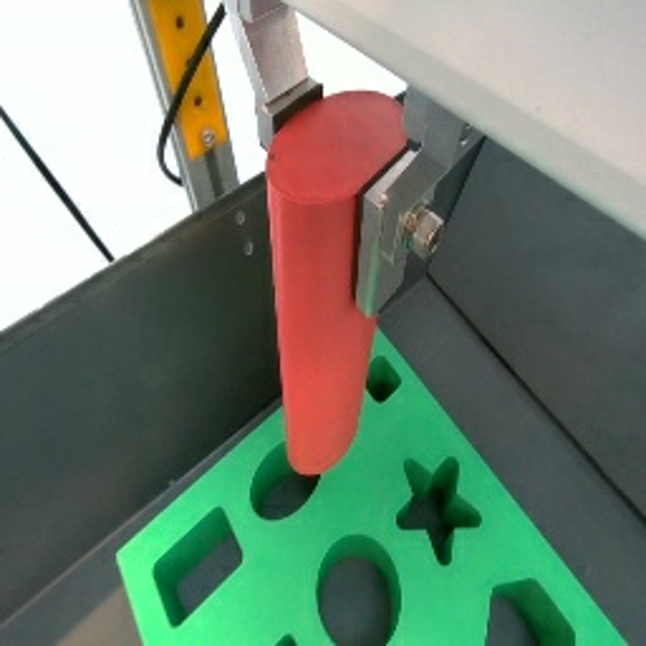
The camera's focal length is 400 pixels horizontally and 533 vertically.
farthest of the yellow post near (187, 92) and pixel (331, 283): the yellow post near (187, 92)
sensor-to-pixel (233, 468) distance: 28.1 cm
depth to the peg near (319, 278): 13.4 cm
